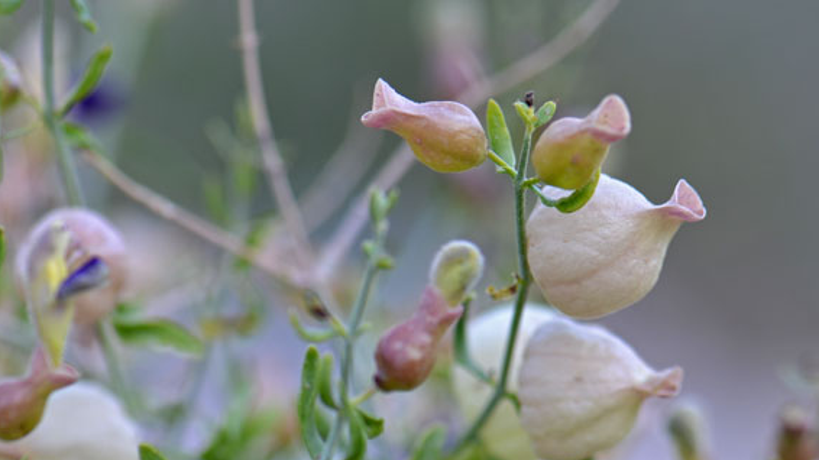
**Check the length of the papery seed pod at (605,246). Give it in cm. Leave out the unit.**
2.0

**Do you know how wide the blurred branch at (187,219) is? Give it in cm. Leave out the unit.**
0.2

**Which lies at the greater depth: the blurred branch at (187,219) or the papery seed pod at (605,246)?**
blurred branch

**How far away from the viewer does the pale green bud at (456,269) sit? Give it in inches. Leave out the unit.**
7.5

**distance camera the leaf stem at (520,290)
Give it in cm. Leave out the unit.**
19.0

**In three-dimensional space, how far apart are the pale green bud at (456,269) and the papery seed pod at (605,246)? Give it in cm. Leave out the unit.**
1.8

